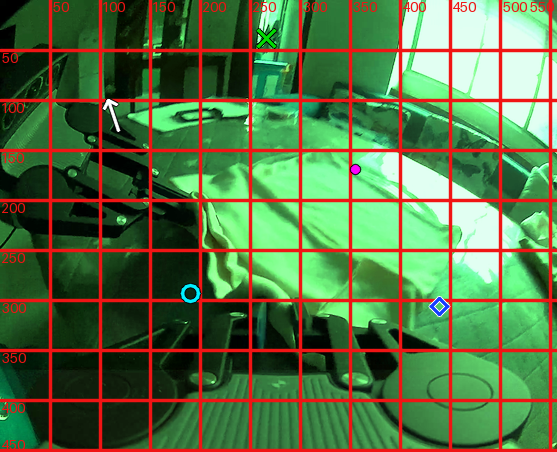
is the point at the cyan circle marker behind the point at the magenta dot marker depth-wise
No
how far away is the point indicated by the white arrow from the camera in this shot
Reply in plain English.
Estimated at 318.7 cm.
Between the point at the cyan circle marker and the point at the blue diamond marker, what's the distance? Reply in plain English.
It comes to 23.7 cm.
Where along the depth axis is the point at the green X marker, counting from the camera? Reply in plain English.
Estimated at 303.3 cm.
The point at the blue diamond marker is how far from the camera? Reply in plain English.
22.2 cm from the camera.
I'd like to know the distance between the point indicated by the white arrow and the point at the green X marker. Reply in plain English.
Best guess: 277.6 cm.
